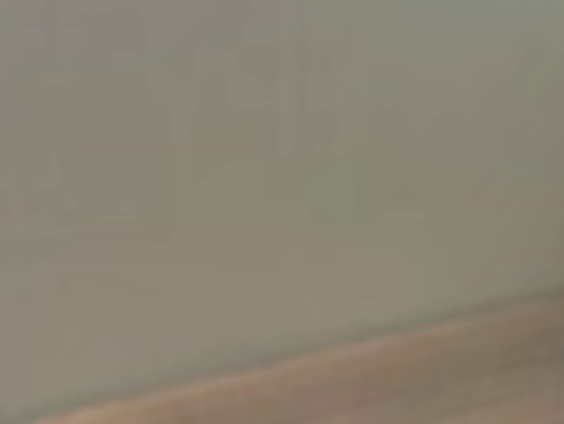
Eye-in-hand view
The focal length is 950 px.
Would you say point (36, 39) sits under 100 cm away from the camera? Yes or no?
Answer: Yes.
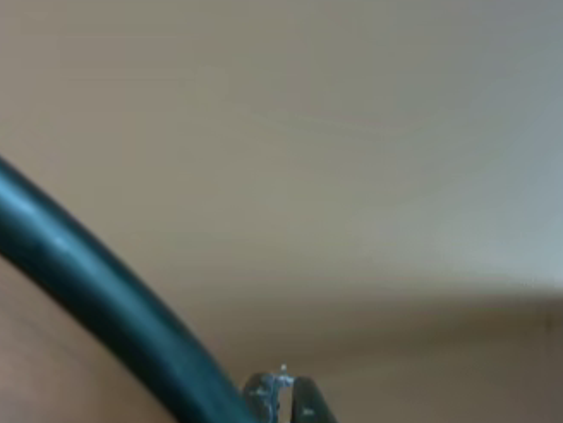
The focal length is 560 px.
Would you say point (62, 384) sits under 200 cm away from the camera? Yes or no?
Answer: Yes.
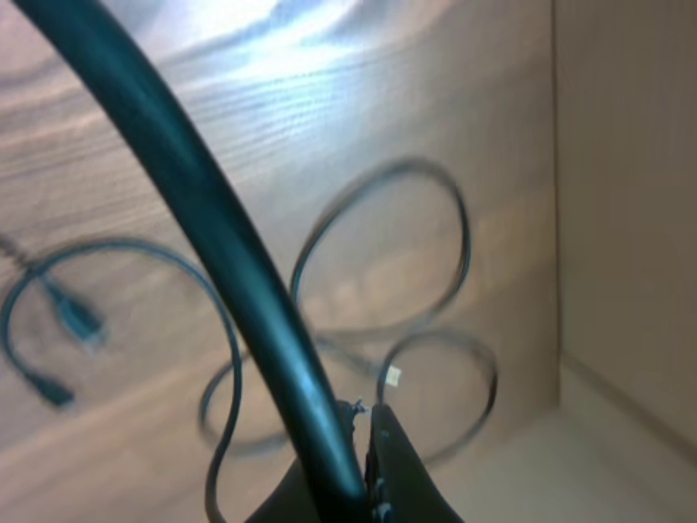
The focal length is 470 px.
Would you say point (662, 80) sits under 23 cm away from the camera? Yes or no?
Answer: No.
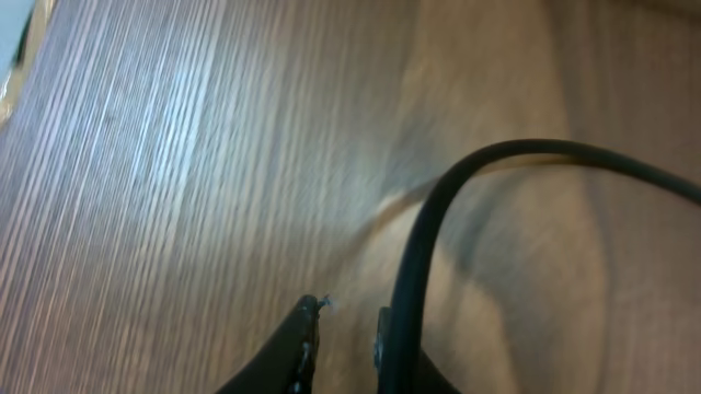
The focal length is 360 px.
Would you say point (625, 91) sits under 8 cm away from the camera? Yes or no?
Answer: No.
